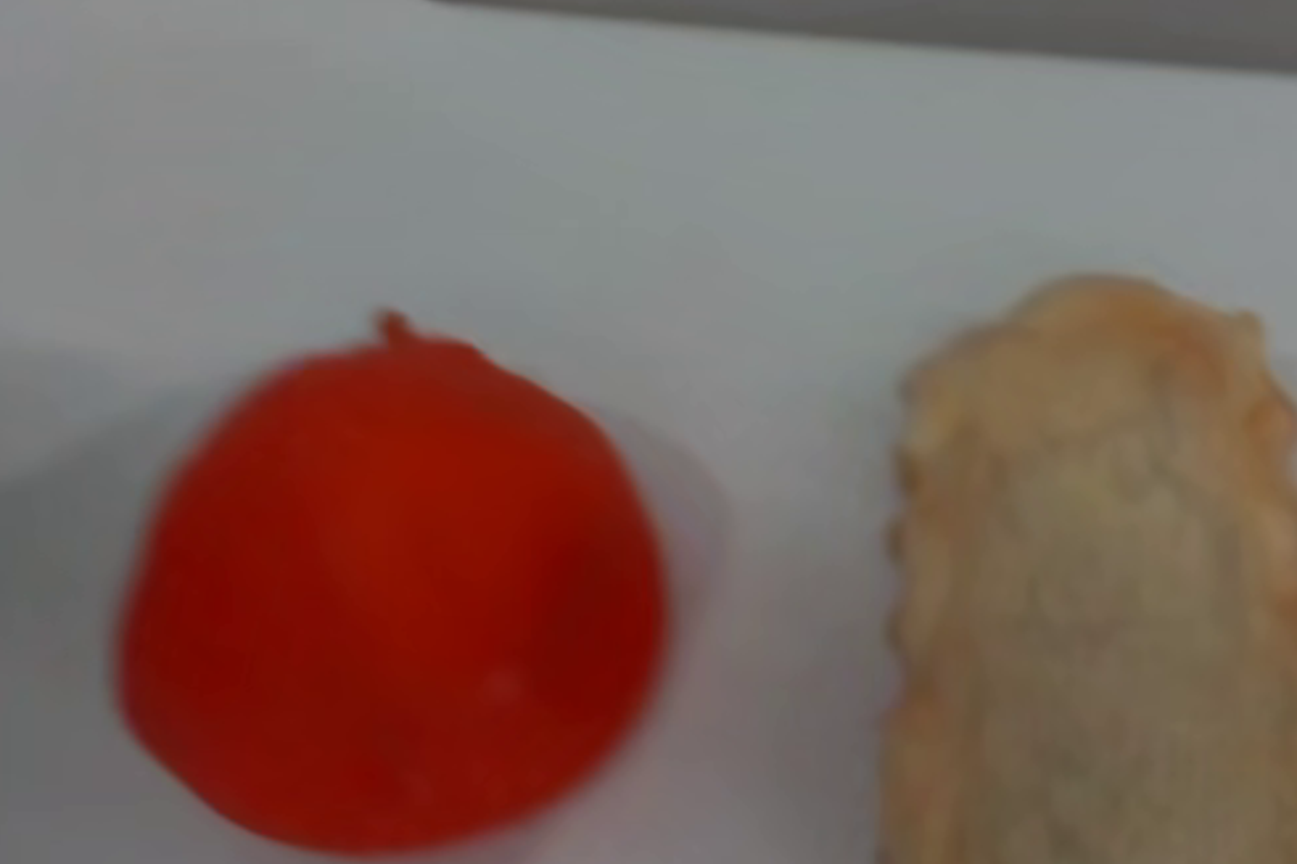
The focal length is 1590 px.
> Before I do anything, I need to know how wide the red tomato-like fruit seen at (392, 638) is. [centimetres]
My estimate is 8.5 centimeters.
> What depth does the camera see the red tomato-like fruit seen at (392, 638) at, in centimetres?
The depth is 24.6 centimeters.
